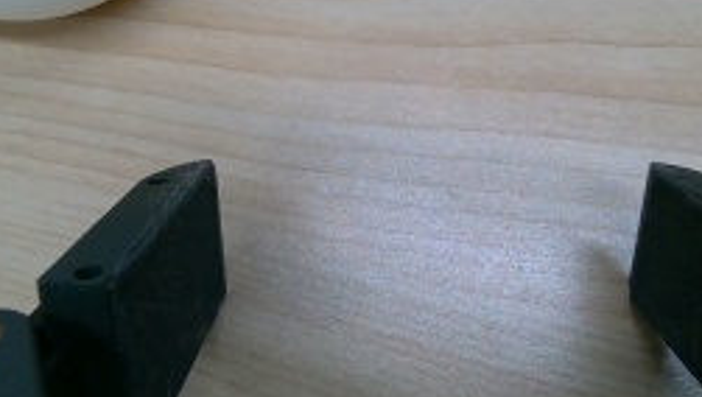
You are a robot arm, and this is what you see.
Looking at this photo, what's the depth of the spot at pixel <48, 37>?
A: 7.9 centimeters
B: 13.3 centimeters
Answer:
B
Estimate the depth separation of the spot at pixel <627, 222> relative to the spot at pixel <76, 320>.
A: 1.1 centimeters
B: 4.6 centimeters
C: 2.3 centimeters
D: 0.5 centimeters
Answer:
B
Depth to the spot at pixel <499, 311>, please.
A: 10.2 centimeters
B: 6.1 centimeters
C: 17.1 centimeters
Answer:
A
